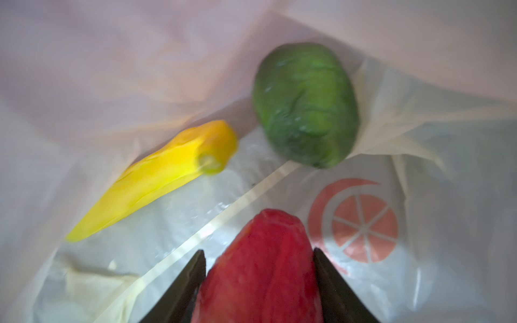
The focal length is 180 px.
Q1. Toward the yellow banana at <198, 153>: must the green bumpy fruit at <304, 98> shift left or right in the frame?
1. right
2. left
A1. 2. left

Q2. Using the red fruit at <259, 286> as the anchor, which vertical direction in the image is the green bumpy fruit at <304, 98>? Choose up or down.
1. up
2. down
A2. 1. up

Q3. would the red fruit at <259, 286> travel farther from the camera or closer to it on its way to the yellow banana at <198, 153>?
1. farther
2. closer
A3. 1. farther

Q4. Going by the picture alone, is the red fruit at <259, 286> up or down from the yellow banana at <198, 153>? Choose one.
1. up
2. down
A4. 2. down

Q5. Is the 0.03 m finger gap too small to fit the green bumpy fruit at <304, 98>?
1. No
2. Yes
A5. 2. Yes

